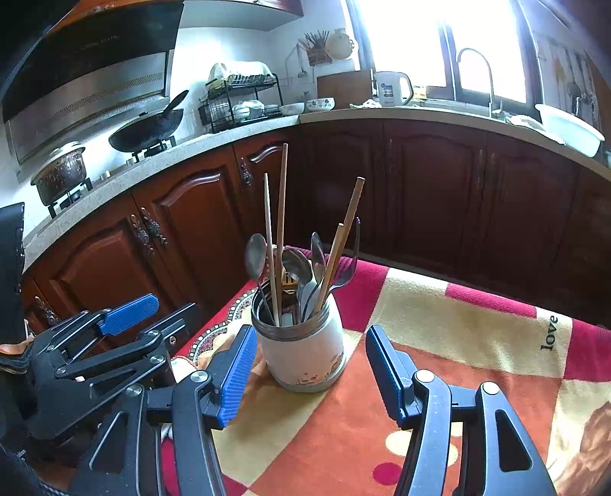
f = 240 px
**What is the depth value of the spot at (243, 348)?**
The camera is 4.0in from the spot at (243, 348).

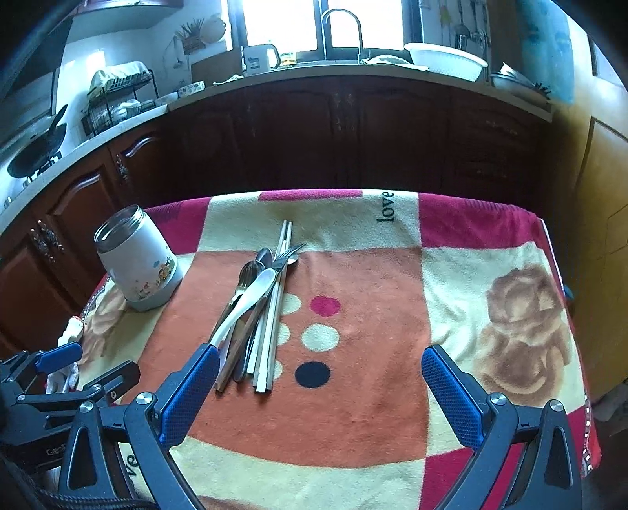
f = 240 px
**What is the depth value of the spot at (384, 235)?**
The camera is 12.7in from the spot at (384, 235).

